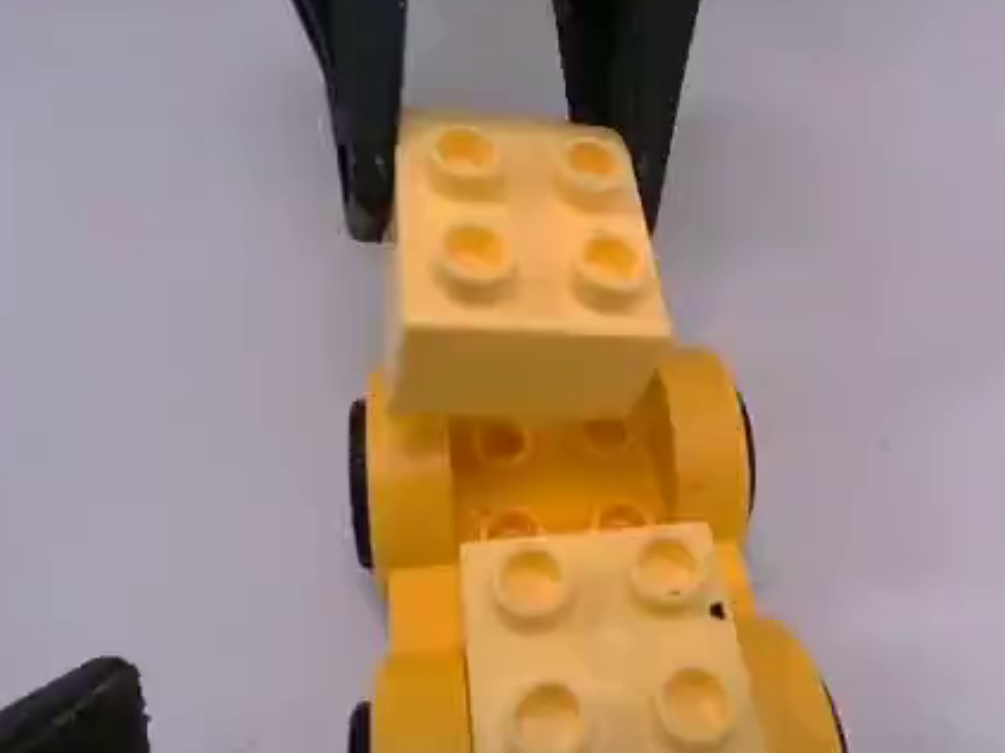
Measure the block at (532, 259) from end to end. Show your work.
Actual size ≈ 4.1 cm
Endpoints: (523, 419), (541, 123)
Apparent size = √((541 − 523)² + (419 − 123)²) = 297 px
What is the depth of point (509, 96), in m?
0.236
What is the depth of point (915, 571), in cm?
16.6
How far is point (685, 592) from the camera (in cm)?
11.4
